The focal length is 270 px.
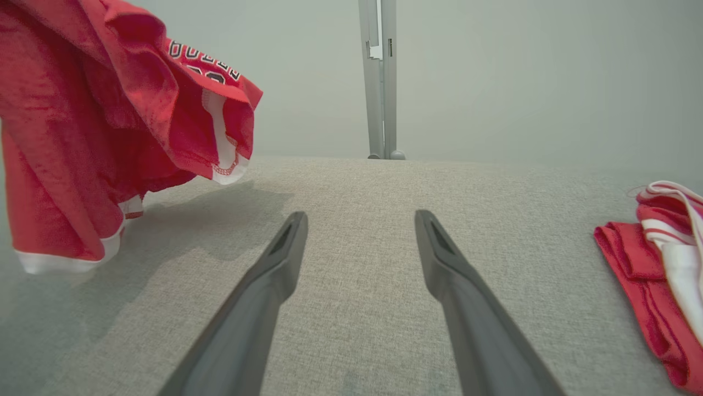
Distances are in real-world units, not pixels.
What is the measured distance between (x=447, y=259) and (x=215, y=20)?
693 millimetres

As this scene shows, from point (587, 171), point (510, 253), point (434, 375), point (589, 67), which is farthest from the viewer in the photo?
point (589, 67)

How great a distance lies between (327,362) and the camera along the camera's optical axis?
0.161 metres

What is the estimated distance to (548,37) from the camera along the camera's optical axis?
17.91 inches

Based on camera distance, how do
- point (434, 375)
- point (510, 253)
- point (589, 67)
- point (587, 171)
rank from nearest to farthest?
point (434, 375), point (510, 253), point (587, 171), point (589, 67)

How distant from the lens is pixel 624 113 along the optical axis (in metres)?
0.475

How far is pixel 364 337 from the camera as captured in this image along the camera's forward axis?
172 millimetres

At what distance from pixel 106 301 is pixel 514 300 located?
0.318m

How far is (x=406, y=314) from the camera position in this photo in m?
0.182

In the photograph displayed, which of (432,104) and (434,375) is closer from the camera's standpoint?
(434,375)

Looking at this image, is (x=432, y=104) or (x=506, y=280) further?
(x=432, y=104)

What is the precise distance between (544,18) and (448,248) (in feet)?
1.846

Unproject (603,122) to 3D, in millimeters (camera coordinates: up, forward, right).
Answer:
(141, 495, 484)

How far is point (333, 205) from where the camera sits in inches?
11.61

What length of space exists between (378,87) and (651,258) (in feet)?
1.710

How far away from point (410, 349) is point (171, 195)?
34.5cm

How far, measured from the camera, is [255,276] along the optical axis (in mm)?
78

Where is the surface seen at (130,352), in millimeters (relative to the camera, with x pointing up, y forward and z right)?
(-108, 181, -153)

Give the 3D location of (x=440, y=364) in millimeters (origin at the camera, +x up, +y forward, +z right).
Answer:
(-98, 155, 52)

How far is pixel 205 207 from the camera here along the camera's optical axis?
0.317 metres

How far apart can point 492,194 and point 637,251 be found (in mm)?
125

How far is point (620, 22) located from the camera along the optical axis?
40.8 centimetres

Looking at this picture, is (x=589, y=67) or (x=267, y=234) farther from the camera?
(x=589, y=67)
